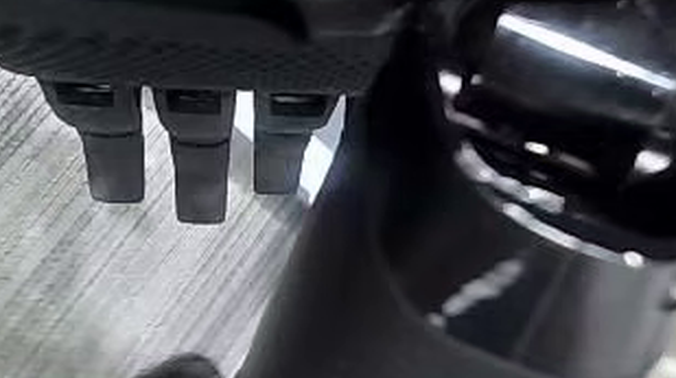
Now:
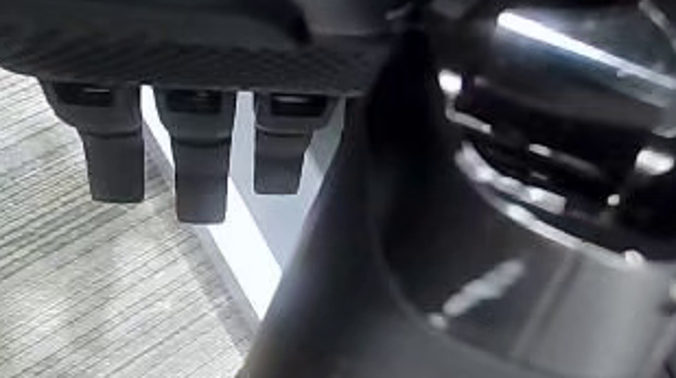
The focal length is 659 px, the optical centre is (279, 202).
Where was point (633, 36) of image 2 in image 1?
on the gripper
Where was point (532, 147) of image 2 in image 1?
on the gripper
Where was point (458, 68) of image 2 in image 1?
on the gripper
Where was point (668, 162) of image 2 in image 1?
on the gripper
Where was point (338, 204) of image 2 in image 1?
on the gripper
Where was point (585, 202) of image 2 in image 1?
on the gripper
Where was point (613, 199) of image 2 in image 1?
on the gripper
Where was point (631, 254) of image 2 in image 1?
on the gripper
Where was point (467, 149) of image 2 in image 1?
on the gripper
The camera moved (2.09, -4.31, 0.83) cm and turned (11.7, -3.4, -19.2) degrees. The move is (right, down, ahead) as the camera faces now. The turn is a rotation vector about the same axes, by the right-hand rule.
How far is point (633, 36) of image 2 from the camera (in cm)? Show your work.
In image 1: it moves with the camera, so can't triangulate
Estimated depth ≈ 5.7 cm
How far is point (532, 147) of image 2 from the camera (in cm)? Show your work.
In image 1: it moves with the camera, so can't triangulate
Estimated depth ≈ 6.0 cm
